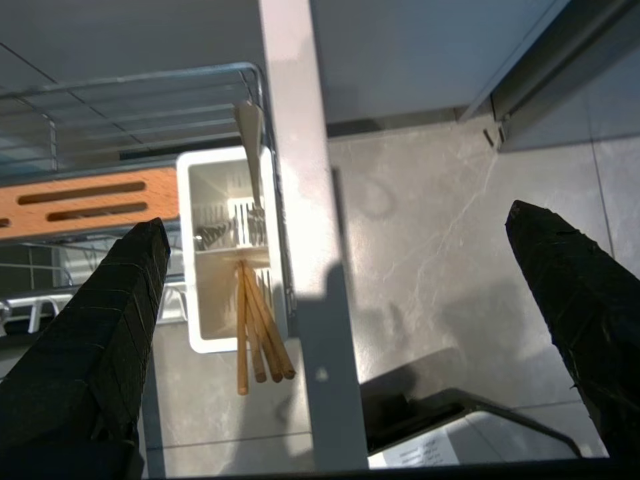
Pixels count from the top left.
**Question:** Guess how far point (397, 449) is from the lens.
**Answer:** 0.628 meters

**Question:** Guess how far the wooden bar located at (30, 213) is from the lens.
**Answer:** 0.346 meters

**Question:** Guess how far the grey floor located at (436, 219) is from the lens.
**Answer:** 0.889 meters

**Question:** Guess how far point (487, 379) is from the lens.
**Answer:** 0.865 meters

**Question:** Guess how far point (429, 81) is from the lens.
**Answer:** 0.690 meters

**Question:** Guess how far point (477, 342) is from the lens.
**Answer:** 0.870 meters

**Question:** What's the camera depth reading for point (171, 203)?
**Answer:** 0.347 meters

